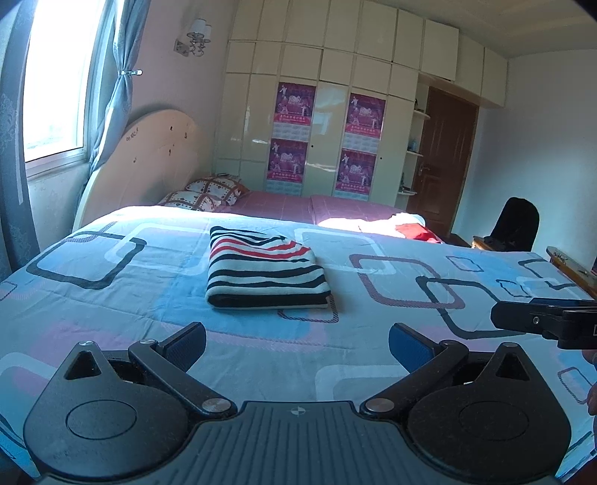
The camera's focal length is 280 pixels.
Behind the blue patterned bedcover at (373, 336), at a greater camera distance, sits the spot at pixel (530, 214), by 1.7 meters.
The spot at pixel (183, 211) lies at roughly 0.9 meters from the camera.
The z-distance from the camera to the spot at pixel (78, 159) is 0.9 meters.
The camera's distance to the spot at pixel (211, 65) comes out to 2.0 meters.
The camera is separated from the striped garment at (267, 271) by 0.5 meters.
